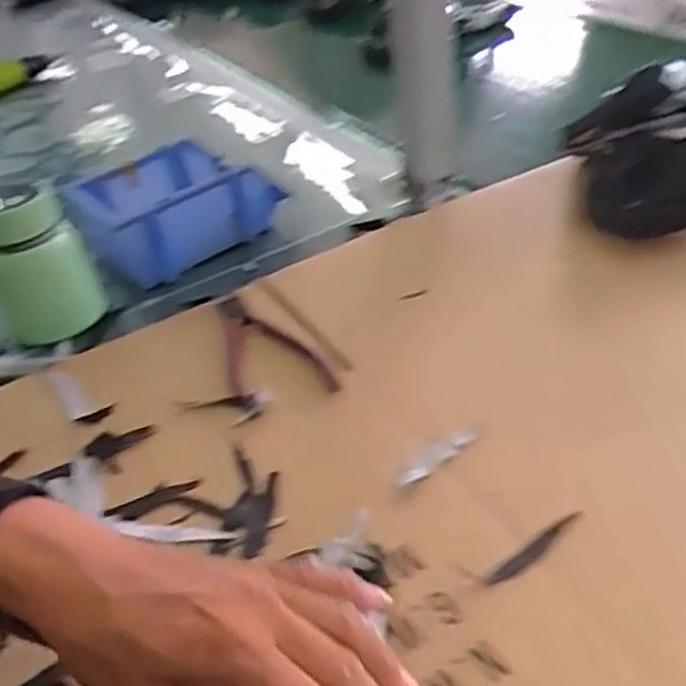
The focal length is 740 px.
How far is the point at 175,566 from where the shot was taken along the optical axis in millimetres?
283

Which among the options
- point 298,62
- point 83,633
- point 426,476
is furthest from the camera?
point 298,62

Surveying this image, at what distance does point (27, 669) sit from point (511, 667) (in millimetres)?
244

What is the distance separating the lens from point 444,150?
2.666 ft

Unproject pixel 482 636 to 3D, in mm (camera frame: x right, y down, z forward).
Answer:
(68, 144, 360)

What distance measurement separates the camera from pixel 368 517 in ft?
1.391

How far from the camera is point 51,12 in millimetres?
1660

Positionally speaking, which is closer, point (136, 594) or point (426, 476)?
point (136, 594)

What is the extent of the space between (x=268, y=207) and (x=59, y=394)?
0.275 metres

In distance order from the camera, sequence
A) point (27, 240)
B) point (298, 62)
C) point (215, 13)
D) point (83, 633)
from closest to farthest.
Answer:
point (83, 633)
point (27, 240)
point (298, 62)
point (215, 13)

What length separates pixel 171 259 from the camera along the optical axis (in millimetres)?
684

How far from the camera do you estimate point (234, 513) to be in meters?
0.436

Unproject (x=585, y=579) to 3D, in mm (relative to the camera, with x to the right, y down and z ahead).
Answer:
(126, 123, 383)

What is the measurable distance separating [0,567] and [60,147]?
0.851 m

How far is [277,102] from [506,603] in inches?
36.17

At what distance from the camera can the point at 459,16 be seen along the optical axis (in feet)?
3.695

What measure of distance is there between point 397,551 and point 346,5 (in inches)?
42.96

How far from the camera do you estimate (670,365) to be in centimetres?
55.6

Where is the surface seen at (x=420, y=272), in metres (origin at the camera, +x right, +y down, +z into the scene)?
(0.061, -0.056, 0.586)

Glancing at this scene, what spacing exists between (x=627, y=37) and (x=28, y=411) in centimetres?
92.5

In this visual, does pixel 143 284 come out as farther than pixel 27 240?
Yes

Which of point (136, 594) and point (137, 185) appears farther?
point (137, 185)

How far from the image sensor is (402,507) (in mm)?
427
